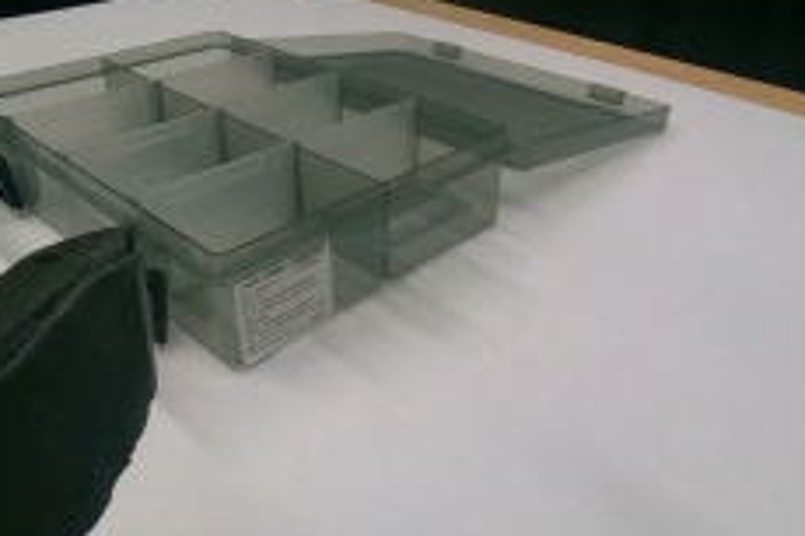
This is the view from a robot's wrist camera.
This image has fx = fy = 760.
Input: For my lab report, what is the width of the label at column 285, row 299? (in cm)
Output: ~3.2 cm.
